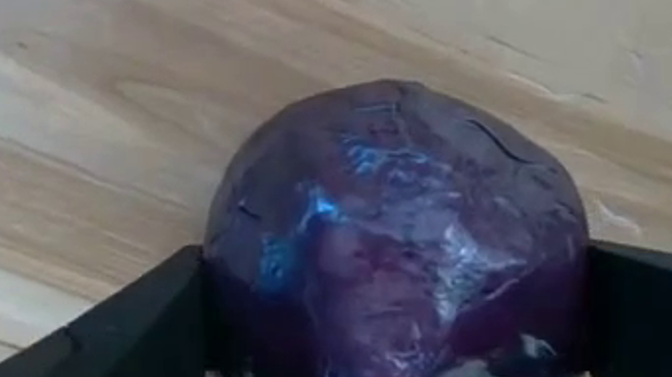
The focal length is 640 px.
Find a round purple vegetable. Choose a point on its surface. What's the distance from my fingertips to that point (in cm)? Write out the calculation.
Where the fingertips would meet: pixel (387, 269), depth ≈ 10.9 cm
Round purple vegetable: pixel (399, 234), depth ≈ 8.2 cm
Forward = object depth − fingertip depth = 8.2 − 10.9 = -2.7 cm
Right of the fingertips ≈ -0.1 cm
Down from the fingertips ≈ -0.9 cm
Distance = √(forward² + right² + down²) = √((-2.7)² + (-0.1)² + (-0.9)²) = 2.8 cm
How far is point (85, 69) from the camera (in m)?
0.12
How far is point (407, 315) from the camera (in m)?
0.08
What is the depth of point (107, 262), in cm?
13.9
